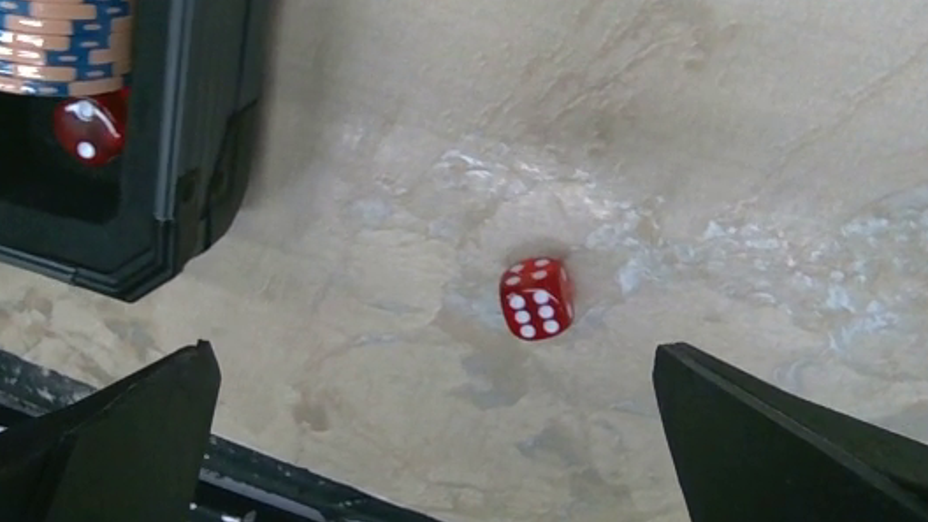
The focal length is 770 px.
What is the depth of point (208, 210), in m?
0.200
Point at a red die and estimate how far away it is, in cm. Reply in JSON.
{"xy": [535, 280], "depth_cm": 21.1}
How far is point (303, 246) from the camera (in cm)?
23.9
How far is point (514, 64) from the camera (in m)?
0.207
